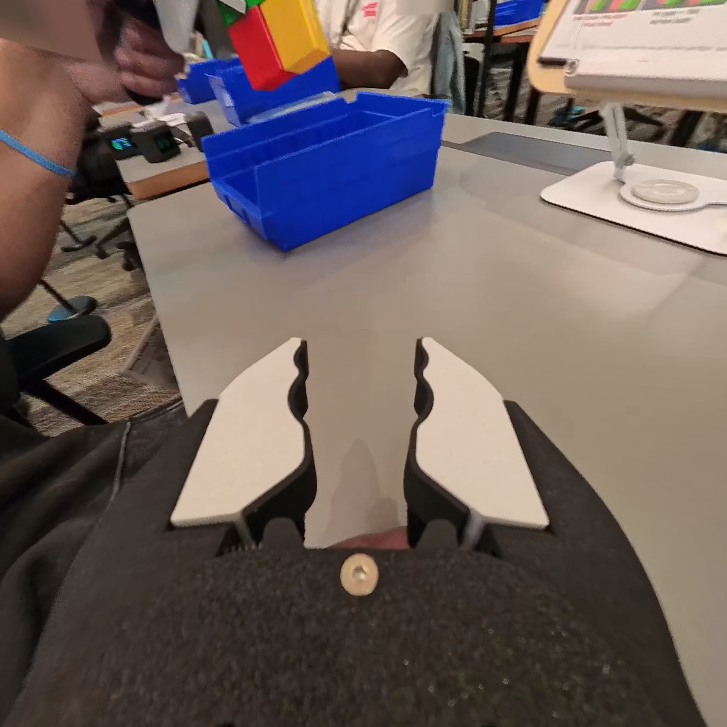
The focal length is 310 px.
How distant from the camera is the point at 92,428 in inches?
12.84

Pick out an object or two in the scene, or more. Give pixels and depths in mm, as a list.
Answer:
- white shirt [377,43]: 972 mm
- red block [258,55]: 242 mm
- yellow block [297,33]: 230 mm
- white stand [629,197]: 370 mm

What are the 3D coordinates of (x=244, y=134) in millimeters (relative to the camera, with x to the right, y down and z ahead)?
(-179, -344, 459)

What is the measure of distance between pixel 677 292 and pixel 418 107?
0.40m

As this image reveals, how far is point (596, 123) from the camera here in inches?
91.80

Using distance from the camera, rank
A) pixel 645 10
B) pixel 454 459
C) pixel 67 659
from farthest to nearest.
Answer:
pixel 645 10
pixel 454 459
pixel 67 659

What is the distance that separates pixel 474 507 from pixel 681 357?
0.27 metres

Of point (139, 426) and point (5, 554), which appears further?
point (139, 426)

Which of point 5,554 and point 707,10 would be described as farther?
point 707,10

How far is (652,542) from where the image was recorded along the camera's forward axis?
15.7 centimetres

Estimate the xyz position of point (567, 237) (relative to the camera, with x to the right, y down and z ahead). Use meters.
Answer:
(0.230, -0.142, 0.345)

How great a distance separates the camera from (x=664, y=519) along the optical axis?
16.2 centimetres

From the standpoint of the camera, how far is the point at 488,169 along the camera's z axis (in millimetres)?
500

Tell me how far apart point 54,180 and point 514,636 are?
1.602 feet

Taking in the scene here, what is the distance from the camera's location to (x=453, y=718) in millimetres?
37

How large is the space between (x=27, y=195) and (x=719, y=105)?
62.1 cm

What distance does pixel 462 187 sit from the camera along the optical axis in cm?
46.8

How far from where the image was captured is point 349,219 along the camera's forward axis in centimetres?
42.8
